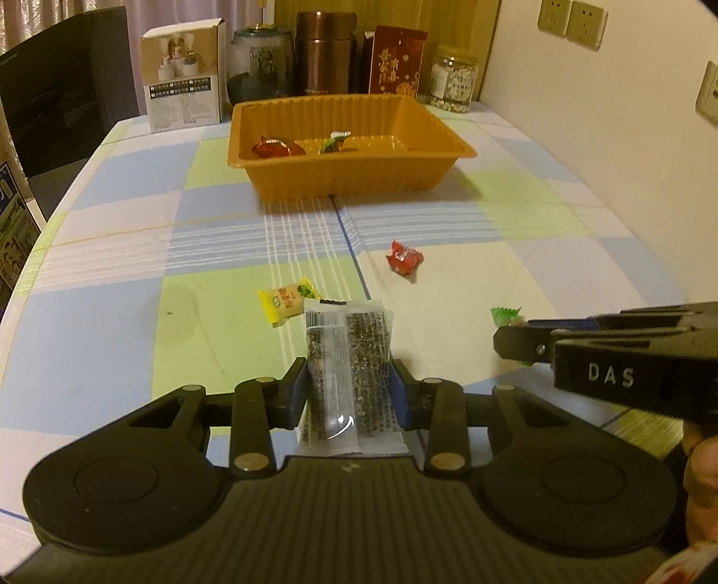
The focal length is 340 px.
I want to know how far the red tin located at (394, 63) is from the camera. 0.529 metres.
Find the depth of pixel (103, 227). 0.307 metres.
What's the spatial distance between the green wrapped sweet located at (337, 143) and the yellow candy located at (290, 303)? 0.256 metres.
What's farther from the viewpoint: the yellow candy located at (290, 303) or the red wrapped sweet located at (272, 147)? The red wrapped sweet.
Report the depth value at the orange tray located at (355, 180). 0.352 metres.
